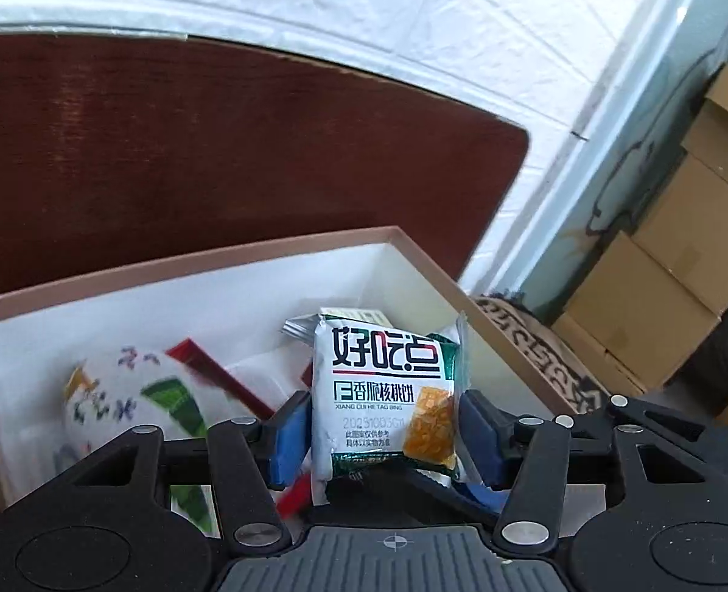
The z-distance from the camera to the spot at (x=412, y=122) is 11.8 inches.
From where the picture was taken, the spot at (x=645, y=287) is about 39.2 inches away.
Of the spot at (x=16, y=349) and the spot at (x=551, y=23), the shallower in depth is the spot at (x=16, y=349).
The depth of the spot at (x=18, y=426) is 8.1 inches.
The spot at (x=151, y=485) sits 2.8 inches from the camera.
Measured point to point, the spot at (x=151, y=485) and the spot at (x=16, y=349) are 7.1 inches apart.
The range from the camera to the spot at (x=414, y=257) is 13.6 inches.
